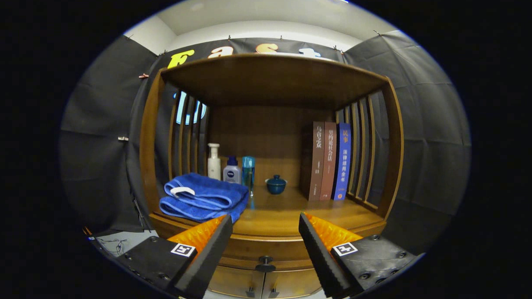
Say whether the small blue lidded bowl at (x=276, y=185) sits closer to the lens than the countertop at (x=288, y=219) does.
no

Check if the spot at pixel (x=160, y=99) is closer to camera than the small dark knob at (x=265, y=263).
no

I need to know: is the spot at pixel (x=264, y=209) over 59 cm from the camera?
no

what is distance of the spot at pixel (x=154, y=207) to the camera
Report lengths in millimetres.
223 mm

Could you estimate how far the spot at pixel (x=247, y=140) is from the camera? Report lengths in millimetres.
557 mm

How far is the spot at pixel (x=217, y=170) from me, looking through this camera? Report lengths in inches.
17.1 in

